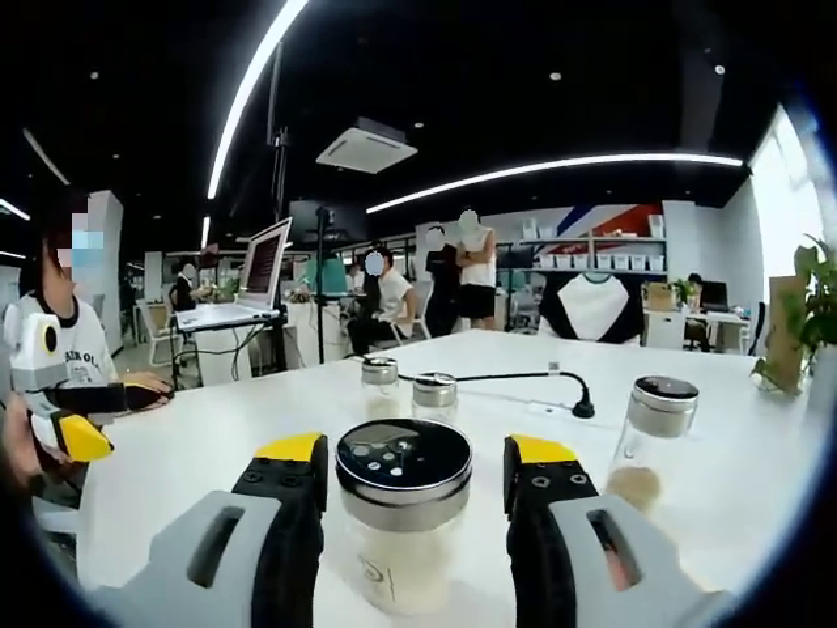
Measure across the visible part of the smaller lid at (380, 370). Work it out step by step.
Real size ≈ 4.1 cm
Edge pixels: (362, 370), (396, 370)
Size in the image = 396 - 362 = 34 px
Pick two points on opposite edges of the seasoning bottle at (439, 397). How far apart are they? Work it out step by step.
Real size ≈ 4.4 cm
Edge pixels: (412, 397), (457, 397)
Size in the image = 457 - 412 = 45 px
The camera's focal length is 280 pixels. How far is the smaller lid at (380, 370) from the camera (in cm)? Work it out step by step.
Distance from the camera = focal length · real size / size in the image = 280 · 4.1 / 34 = 33.8 cm
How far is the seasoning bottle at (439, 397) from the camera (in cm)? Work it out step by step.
Distance from the camera = focal length · real size / size in the image = 280 · 4.4 / 45 = 27.4 cm
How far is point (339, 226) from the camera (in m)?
1.929
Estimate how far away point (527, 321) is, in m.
4.401
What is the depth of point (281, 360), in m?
0.789
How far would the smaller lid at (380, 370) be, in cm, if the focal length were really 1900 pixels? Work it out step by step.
Distance from the camera = focal length · real size / size in the image = 1900 · 4.1 / 34 = 229.1 cm
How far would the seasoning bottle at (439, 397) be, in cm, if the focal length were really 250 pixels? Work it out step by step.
Distance from the camera = focal length · real size / size in the image = 250 · 4.4 / 45 = 24.4 cm
